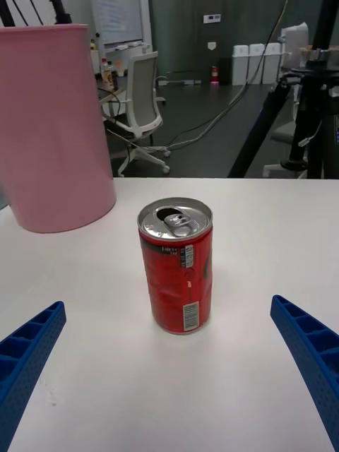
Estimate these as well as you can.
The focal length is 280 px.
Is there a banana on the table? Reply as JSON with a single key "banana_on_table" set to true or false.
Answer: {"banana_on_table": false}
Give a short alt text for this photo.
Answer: Opened drink can on a white table
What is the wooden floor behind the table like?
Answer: The floor behind the table isn't wooden; it is a plain dark grey surface.
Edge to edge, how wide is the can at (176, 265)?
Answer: about 0.050 m
